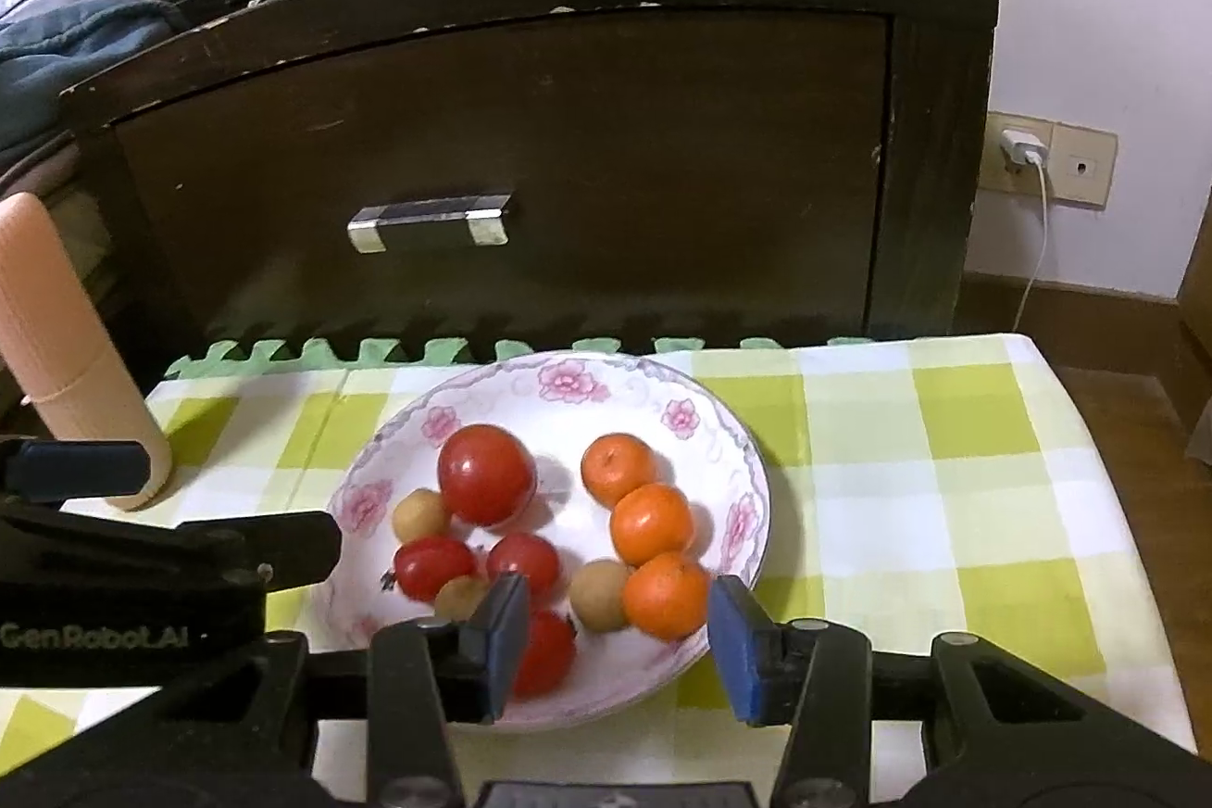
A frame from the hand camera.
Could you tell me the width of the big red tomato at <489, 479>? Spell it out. forty-two millimetres
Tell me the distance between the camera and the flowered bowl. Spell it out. three hundred thirty-one millimetres
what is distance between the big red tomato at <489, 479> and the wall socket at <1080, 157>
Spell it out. seven hundred twenty-seven millimetres
